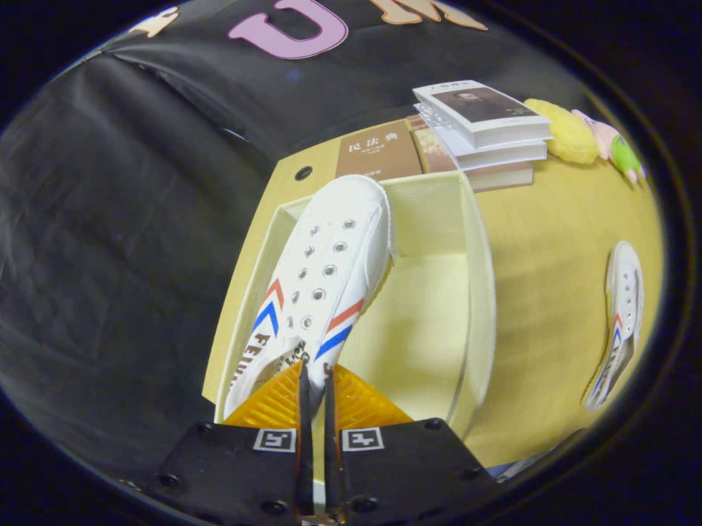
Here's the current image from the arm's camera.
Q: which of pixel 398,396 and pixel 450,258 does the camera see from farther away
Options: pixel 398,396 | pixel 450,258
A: pixel 450,258
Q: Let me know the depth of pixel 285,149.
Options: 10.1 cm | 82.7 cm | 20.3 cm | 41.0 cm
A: 82.7 cm
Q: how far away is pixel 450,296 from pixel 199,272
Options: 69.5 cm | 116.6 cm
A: 69.5 cm
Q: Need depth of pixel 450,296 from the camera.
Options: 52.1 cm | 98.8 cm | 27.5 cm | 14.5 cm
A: 27.5 cm
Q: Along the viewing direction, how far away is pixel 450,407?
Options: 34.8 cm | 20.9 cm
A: 20.9 cm
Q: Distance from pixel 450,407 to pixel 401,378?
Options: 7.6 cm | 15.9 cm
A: 7.6 cm
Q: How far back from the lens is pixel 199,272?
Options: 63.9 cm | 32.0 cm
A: 63.9 cm
